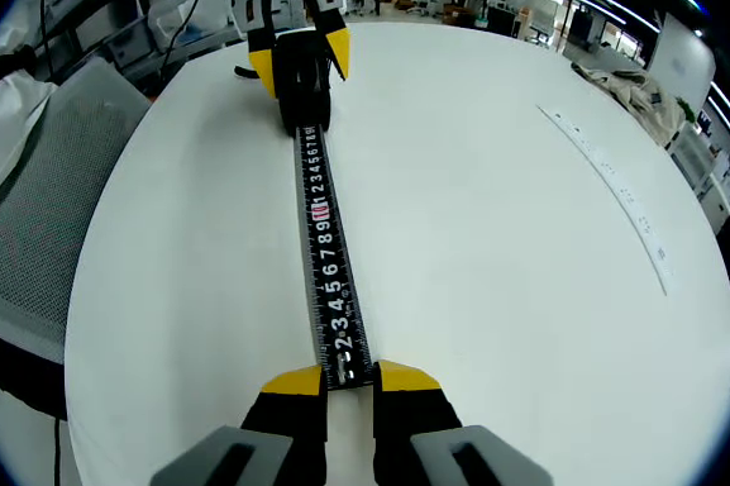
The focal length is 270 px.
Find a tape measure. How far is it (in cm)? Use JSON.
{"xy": [346, 362], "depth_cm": 11.4}
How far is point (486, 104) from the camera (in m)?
0.26
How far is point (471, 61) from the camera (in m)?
0.35
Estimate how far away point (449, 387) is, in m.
0.12
